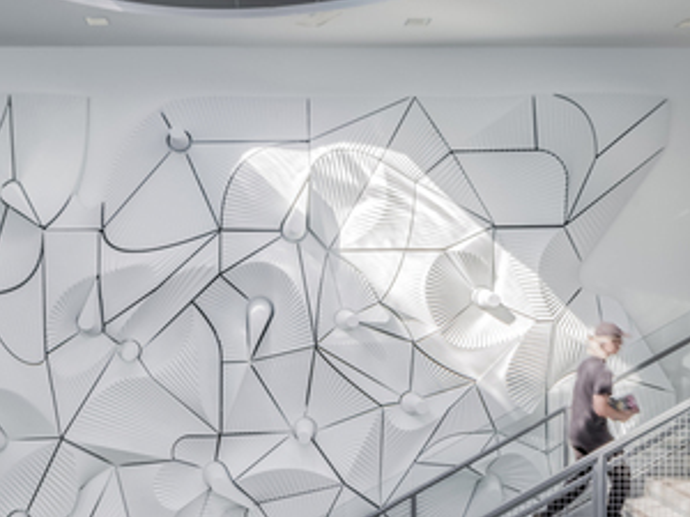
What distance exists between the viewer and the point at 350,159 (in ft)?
25.3

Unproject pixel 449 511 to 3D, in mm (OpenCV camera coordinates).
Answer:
(761, 1860, 7422)

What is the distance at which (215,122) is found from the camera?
7.61m

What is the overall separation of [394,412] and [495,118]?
2287 mm

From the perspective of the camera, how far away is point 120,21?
7.04 metres

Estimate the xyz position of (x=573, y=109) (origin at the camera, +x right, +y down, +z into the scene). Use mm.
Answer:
(1653, -1062, 7929)

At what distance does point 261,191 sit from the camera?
7576 millimetres

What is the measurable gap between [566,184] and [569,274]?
2.15ft

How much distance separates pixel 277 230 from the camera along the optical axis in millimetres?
7575

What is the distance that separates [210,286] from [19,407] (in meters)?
1.66

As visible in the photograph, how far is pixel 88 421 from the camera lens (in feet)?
23.7

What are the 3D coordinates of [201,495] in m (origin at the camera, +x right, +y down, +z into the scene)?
(-1.05, 1.73, 7.25)

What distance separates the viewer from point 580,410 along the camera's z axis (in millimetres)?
6385

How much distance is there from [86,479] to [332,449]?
182 centimetres

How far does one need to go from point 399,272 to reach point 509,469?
1651 millimetres

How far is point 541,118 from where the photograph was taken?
7886mm

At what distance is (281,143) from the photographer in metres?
7.66

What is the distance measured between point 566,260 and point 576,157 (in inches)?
30.1
